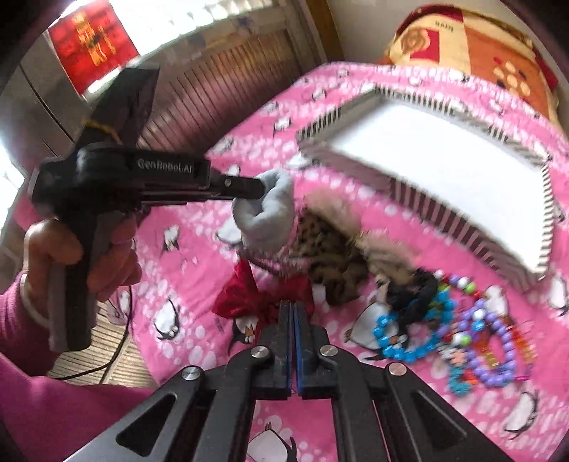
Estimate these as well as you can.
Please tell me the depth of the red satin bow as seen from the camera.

The estimated depth of the red satin bow from the camera is 18.8 cm.

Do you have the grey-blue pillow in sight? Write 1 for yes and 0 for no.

0

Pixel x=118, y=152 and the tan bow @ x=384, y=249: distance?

The Euclidean distance from pixel x=118, y=152 to the tan bow @ x=384, y=249 measures 18.6 cm.

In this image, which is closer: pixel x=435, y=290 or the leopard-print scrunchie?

Looking at pixel x=435, y=290 and the leopard-print scrunchie, the camera sits closer to pixel x=435, y=290.

